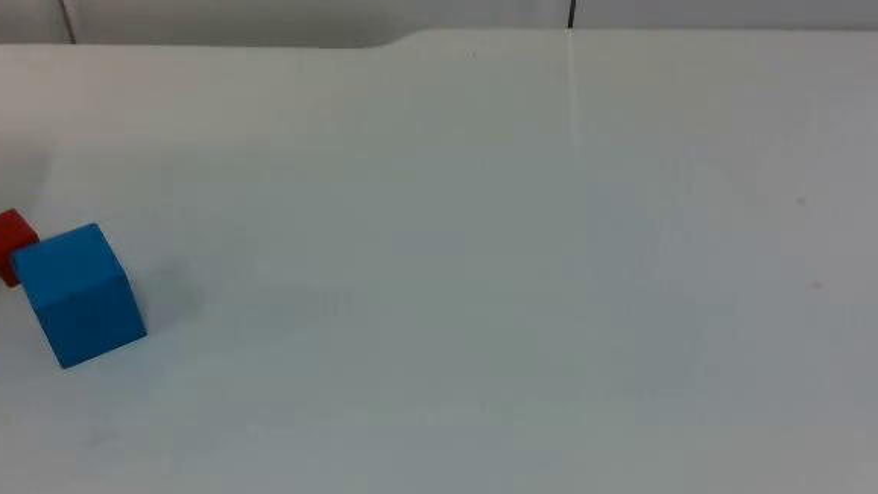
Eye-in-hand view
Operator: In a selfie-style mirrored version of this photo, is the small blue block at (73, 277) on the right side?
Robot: yes
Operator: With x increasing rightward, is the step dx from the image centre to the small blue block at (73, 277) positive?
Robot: no
